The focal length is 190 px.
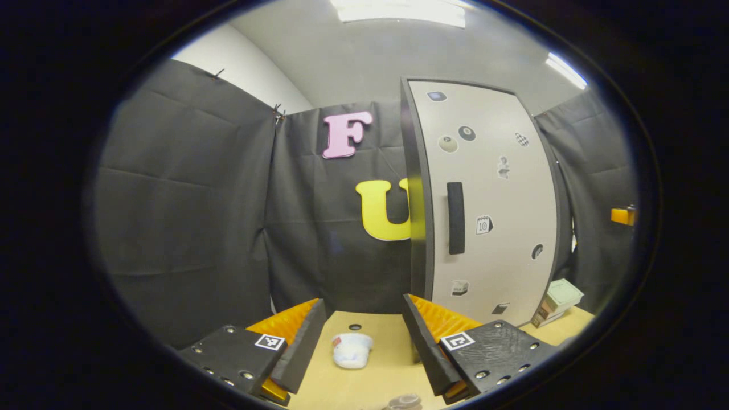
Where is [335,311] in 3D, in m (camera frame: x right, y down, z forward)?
(-0.150, 0.636, 0.830)

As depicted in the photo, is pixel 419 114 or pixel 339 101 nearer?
pixel 419 114

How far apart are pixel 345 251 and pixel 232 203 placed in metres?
0.628

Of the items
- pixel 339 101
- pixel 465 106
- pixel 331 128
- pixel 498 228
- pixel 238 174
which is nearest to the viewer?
pixel 498 228

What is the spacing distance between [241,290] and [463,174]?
1004mm

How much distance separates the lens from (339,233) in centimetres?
86.0

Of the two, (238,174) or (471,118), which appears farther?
(238,174)

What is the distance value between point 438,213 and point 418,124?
227 millimetres

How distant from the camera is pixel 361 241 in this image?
32.99 inches

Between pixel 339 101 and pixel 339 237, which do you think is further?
pixel 339 101

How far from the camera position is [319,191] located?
3.003ft

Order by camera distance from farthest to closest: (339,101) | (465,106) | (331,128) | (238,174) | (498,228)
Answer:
(339,101)
(331,128)
(238,174)
(465,106)
(498,228)

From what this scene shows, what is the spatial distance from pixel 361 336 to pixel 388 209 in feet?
2.025

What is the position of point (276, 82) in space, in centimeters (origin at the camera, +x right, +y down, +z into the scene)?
(-99.6, -163.1, 142.4)

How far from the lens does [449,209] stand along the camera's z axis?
0.306m

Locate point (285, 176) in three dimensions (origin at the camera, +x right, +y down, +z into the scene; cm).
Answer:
(-44.2, -20.3, 95.5)

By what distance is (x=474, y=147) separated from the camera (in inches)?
12.54

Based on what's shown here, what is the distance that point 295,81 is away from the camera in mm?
1739

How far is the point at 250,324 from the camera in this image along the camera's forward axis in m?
0.599

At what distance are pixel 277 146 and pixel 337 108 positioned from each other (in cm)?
47.5

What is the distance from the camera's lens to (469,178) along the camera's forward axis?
31.6 cm

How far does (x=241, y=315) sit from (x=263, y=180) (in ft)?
2.797

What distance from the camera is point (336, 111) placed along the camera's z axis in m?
1.015
